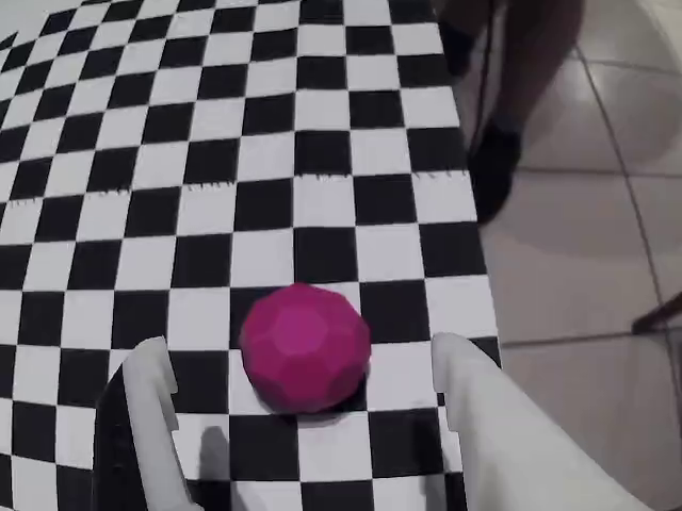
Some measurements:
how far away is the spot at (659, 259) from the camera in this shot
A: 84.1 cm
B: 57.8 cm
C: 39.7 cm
A: 84.1 cm

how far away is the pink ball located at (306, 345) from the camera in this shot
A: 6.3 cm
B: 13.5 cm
B: 13.5 cm

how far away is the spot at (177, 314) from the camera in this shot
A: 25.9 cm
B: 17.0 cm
B: 17.0 cm

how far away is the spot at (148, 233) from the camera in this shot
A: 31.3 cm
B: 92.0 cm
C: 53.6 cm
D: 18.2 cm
D: 18.2 cm

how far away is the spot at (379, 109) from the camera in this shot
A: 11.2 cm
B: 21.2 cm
B: 21.2 cm

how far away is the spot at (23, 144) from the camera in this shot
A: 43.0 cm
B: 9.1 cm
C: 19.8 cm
C: 19.8 cm

